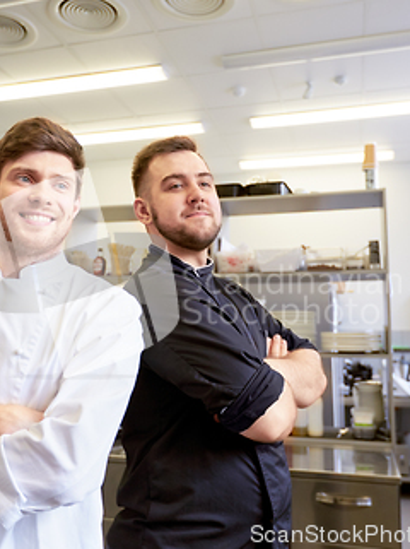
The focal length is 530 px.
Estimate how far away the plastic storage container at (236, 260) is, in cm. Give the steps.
Edges: (215, 261), (253, 261)
Actual size ≈ 19.6 cm
Size in pixels = 253 - 215 = 38 px
Depth = focal length · actual size / size in pixels = 530 · 19.6 / 38 = 273.4 cm
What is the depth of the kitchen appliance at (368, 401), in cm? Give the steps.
Edges: (372, 380), (377, 427)
Actual size ≈ 23.2 cm
Size in pixels = √((377 - 372)² + (427 - 380)²) = 47 px
Depth = focal length · actual size / size in pixels = 530 · 23.2 / 47 = 261.6 cm
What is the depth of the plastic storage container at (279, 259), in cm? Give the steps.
Edges: (253, 262), (304, 258)
Actual size ≈ 25.7 cm
Size in pixels = √((304 - 253)² + (262 - 258)²) = 51 px
Depth = focal length · actual size / size in pixels = 530 · 25.7 / 51 = 267.1 cm
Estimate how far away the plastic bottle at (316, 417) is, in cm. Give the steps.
Edges: (317, 399), (318, 436)
Actual size ≈ 18.1 cm
Size in pixels = √((318 - 317)² + (436 - 399)²) = 37 px
Depth = focal length · actual size / size in pixels = 530 · 18.1 / 37 = 259.3 cm
